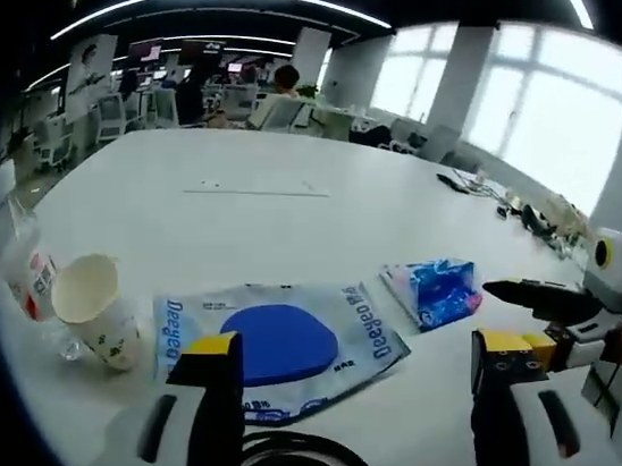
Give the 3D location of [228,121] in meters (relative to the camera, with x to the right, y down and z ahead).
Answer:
(-0.826, -1.049, 2.042)

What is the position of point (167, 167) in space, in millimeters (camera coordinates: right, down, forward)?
(-355, -155, 493)

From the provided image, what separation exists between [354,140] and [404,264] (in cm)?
245.6

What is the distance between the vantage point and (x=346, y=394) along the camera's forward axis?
17.0 cm

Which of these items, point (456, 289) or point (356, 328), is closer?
point (356, 328)

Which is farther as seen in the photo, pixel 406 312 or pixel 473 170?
pixel 473 170

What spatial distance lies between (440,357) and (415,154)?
2205 mm

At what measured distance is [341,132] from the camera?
10.287 ft

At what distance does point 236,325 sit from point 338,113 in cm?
348.6

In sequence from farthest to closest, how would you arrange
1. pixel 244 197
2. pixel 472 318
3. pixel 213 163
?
pixel 213 163 → pixel 244 197 → pixel 472 318

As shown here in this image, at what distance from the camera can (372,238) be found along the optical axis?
0.388 meters

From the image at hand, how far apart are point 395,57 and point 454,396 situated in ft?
15.285

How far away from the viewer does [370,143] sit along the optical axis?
2.415m

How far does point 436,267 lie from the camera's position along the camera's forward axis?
0.973 ft

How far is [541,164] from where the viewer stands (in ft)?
4.311

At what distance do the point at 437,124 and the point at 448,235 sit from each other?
275.5 centimetres

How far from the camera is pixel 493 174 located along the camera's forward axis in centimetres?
181.7

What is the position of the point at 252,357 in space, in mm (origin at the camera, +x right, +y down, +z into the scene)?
(-52, 102, 176)

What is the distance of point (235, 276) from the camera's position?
0.268 metres

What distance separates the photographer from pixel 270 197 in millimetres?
447

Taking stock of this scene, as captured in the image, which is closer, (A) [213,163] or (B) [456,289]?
(B) [456,289]

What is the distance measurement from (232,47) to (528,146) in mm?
6289

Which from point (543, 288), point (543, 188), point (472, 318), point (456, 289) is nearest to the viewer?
point (543, 288)
